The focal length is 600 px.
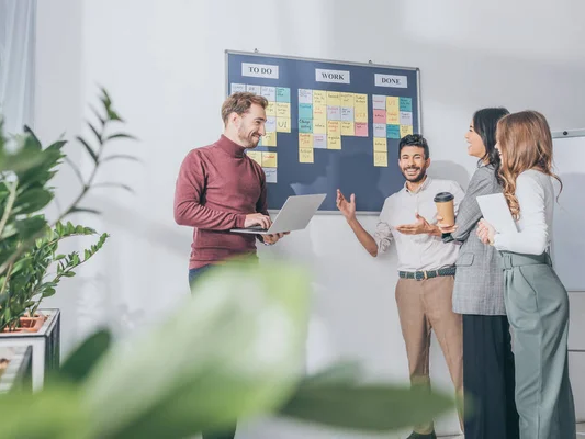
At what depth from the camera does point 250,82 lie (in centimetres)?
305

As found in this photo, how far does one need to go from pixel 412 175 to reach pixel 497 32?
117cm

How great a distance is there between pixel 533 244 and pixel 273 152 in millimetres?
1336

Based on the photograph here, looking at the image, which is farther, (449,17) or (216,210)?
(449,17)

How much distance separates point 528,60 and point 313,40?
4.59 ft

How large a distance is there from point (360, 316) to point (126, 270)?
123cm

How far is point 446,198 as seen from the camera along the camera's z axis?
2846 mm

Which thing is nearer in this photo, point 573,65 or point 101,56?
point 101,56

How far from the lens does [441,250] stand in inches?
121

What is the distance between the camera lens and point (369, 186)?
10.6ft

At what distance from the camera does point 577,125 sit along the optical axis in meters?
3.74

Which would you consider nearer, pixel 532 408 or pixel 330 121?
pixel 532 408

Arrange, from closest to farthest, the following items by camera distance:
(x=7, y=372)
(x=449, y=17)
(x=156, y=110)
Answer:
(x=7, y=372), (x=156, y=110), (x=449, y=17)

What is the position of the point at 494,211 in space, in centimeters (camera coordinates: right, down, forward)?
(83, -3, 246)

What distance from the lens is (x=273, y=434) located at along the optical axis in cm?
298

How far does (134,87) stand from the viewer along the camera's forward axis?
2848 millimetres

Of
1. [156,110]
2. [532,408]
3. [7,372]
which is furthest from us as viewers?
[156,110]

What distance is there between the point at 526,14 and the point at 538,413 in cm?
243

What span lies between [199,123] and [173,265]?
2.32 feet

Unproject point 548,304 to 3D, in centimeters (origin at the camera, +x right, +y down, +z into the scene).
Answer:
(103, 34, 243)

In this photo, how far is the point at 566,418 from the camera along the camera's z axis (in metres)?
2.47

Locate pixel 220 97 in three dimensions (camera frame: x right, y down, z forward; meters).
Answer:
(-0.36, -0.61, 2.98)

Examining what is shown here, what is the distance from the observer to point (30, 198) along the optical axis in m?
0.33
